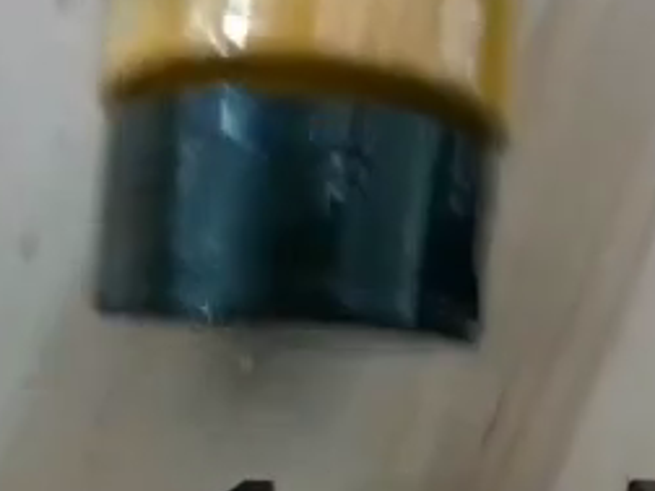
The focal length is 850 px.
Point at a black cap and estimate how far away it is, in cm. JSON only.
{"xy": [295, 201], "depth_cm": 7.7}
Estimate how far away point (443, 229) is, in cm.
8.3
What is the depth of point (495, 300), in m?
0.134
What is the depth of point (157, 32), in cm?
7.9
